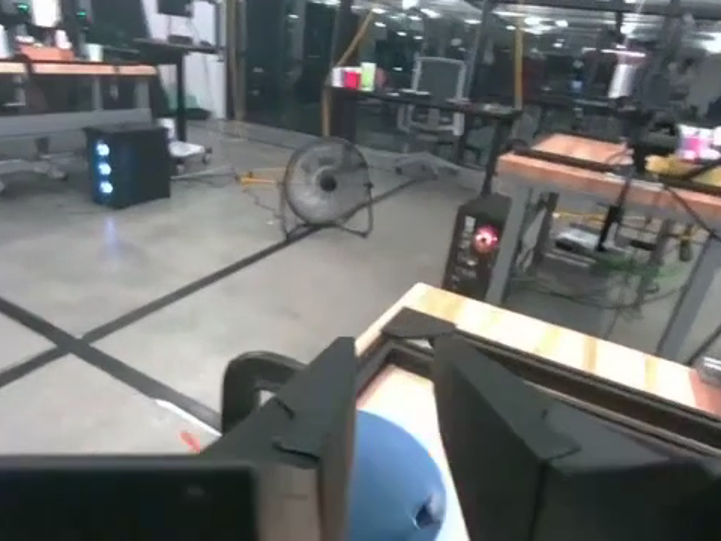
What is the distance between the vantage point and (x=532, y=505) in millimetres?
62

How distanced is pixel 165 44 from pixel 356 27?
68.51 inches

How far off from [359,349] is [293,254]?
234.7cm

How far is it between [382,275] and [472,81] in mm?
2271

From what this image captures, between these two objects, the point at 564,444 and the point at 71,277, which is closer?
the point at 564,444

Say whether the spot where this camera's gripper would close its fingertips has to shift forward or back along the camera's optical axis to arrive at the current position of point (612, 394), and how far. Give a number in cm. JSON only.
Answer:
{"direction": "forward", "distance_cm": 32.2}

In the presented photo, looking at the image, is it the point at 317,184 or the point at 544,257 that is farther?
the point at 317,184

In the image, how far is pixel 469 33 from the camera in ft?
13.295

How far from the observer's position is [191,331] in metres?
1.954

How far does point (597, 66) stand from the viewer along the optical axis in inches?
137.64

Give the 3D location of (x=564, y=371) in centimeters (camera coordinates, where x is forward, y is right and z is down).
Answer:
(45.5, 19.1, 9.5)

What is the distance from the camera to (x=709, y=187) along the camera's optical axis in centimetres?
142.1

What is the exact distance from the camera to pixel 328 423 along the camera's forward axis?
0.066 meters

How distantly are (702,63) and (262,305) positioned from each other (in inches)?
140.41

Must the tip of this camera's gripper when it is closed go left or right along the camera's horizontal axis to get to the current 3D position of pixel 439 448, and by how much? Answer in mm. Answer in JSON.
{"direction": "right", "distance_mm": 51}

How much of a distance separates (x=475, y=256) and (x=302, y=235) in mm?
1241

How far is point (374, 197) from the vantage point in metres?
3.981

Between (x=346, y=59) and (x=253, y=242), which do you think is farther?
(x=346, y=59)

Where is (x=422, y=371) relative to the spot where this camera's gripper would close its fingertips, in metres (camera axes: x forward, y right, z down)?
(0.342, 0.048, 0.074)

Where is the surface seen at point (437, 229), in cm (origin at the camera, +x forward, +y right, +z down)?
(346.8, 54.8, -29.3)

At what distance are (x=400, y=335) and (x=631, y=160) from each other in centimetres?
135.3

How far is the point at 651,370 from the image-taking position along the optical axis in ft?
1.658

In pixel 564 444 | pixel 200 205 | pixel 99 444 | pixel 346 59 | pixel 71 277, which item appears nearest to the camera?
pixel 564 444

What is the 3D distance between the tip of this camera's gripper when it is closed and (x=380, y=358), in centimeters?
34.6

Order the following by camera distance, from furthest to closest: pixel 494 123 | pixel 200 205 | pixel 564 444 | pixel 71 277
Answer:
pixel 494 123
pixel 200 205
pixel 71 277
pixel 564 444

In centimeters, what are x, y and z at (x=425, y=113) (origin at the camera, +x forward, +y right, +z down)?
(432.5, 57.8, -139.1)

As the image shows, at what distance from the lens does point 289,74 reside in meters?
4.825
